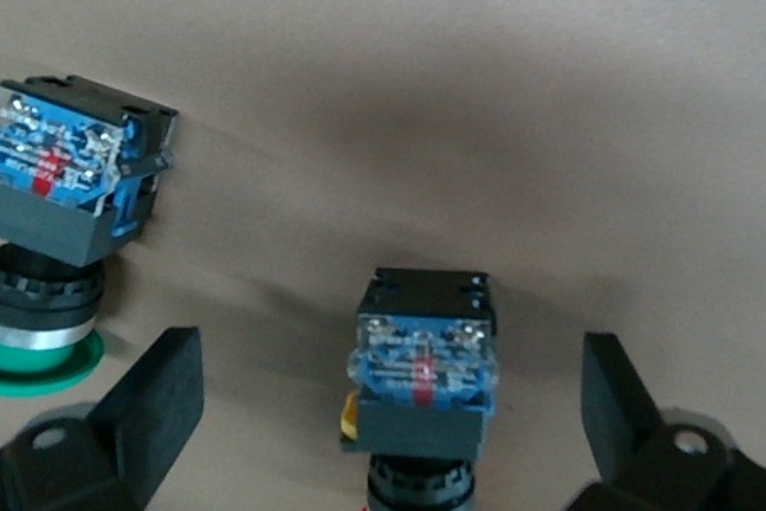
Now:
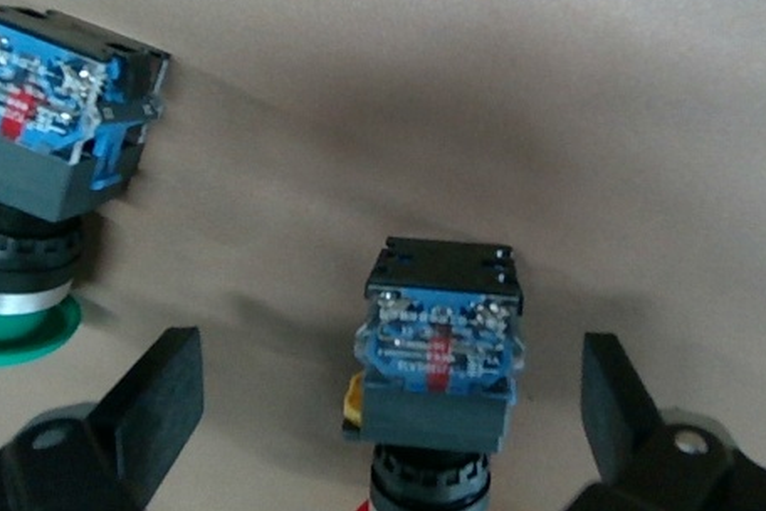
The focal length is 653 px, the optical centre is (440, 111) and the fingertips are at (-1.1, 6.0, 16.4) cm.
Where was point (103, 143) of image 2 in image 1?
[122, 195]
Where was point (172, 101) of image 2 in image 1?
[180, 152]
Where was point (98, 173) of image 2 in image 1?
[118, 221]
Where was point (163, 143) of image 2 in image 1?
[173, 190]
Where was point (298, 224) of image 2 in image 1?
[298, 255]
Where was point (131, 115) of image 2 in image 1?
[145, 168]
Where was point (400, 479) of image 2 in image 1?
[393, 486]
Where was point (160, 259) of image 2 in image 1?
[174, 292]
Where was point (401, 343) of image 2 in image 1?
[389, 364]
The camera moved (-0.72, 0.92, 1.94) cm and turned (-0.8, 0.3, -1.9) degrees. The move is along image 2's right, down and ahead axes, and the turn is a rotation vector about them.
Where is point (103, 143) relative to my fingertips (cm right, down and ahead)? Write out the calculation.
Match in image 1: (122, 195)
Lens distortion: small
Corrected for the turn = (122, 195) rotated by (0.8, -0.3, 1.9) degrees = (116, 175)
Disparity in y = 175 - 143 = 32 px
Pixels from centre = 175 - 111 = 64 px
Depth = (focal length * move down - pixels from centre * move ahead) / disparity = (653 * 0.92 - 64 * 1.94) / 32 = (600.76 - 124.16) / 32 = 476.6 / 32 = 14.9 cm
Right of the camera = (x - centre x) * depth / focal length = (103 - 440) * 14.9 / 653 = -7.7 cm
Down from the camera = (y - centre y) * depth / focal length = (143 - 111) * 14.9 / 653 = 0.7 cm
From the fingertips = (right, down, depth) - fingertips = (-7.7, 0.7, 14.9) - (-1.1, 6.0, 16.4) = (-6.6, -5.3, -1.5) cm
Between the fingers? no
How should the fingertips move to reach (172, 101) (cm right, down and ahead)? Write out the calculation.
Match in image 1: (180, 152)
Lens distortion: small
Corrected for the turn = (180, 152) rotated by (0.8, -0.3, 1.9) degrees = (175, 134)
Disparity in y = 134 - 101 = 33 px
Pixels from centre = 134 - 111 = 23 px
Depth = (focal length * move down - pixels from centre * move ahead) / disparity = (653 * 0.92 - 23 * 1.94) / 33 = (600.76 - 44.62) / 33 = 556.14 / 33 = 16.9 cm
Right of the camera = (x - centre x) * depth / focal length = (172 - 440) * 16.9 / 653 = -6.9 cm
Down from the camera = (y - centre y) * depth / focal length = (101 - 111) * 16.9 / 653 = -0.3 cm
From the fingertips = (right, down, depth) - fingertips = (-6.9, -0.3, 16.9) - (-1.1, 6.0, 16.4) = (-5.8, -6.3, 0.5) cm
Between the fingers? no
